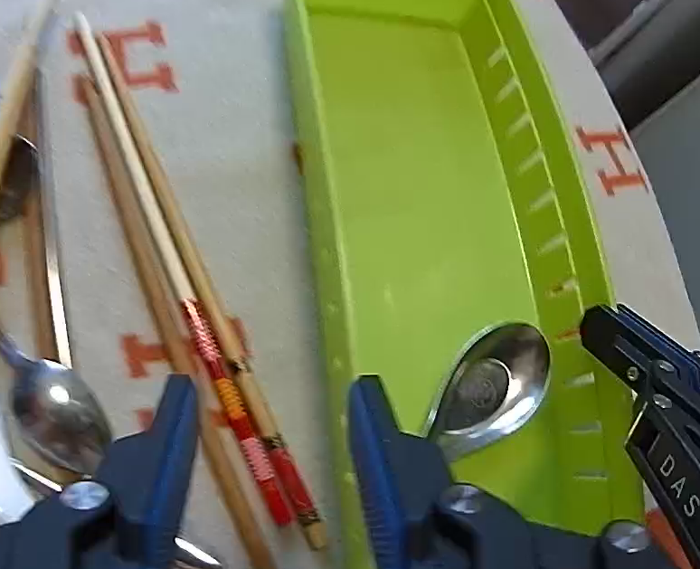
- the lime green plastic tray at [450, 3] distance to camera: 27.4 cm
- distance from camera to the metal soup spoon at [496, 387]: 21.3 cm
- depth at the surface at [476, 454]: 21.8 cm
